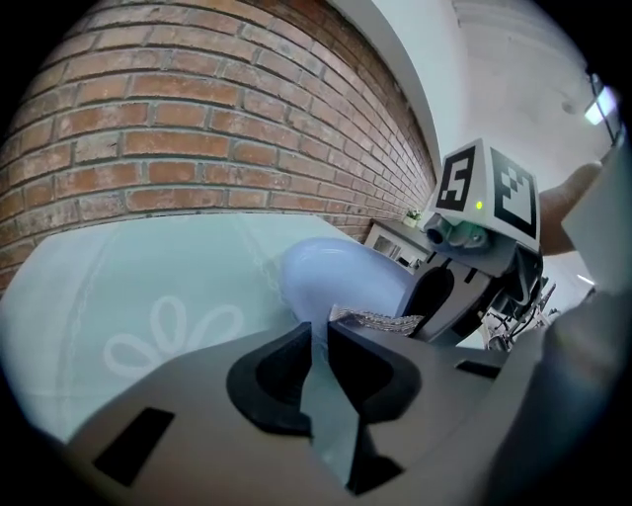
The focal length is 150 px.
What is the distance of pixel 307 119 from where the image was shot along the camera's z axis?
0.329 metres

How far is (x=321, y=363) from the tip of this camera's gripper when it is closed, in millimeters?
51

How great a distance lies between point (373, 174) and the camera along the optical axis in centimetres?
66.2

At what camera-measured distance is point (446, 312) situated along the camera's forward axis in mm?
86

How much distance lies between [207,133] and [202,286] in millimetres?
307

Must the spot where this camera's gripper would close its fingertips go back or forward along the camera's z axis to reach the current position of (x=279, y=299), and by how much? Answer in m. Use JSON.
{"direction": "forward", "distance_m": 0.061}

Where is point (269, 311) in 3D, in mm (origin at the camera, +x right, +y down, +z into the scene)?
(-51, 65, 152)

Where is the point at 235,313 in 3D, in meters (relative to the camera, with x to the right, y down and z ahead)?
(-0.083, 0.063, 0.136)

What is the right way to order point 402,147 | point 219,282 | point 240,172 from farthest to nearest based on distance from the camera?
point 402,147
point 240,172
point 219,282

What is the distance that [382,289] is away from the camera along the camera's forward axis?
0.221 meters

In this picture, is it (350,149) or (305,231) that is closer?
(305,231)

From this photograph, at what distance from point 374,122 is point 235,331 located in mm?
775

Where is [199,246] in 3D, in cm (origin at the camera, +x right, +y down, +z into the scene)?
(-18.5, -0.9, 20.2)

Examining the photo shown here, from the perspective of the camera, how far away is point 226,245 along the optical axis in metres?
0.227

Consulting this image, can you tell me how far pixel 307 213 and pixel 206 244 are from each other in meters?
0.374

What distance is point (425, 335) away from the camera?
3.63 inches

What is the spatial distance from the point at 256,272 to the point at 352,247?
0.602ft

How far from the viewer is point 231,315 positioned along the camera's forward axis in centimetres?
13.2

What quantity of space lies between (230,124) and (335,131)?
32.1 cm

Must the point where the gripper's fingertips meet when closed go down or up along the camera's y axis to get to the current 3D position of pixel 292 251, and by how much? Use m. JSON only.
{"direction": "up", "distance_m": 0.054}

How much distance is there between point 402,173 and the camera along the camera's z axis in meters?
0.861

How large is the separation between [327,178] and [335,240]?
0.323 meters

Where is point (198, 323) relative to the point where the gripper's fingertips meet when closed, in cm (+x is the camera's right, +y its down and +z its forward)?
(-11.9, 1.4, 0.2)

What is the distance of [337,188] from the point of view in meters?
0.556

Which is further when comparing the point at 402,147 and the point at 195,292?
the point at 402,147

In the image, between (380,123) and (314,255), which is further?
(380,123)

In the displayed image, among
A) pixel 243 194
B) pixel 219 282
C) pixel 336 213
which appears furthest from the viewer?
pixel 336 213
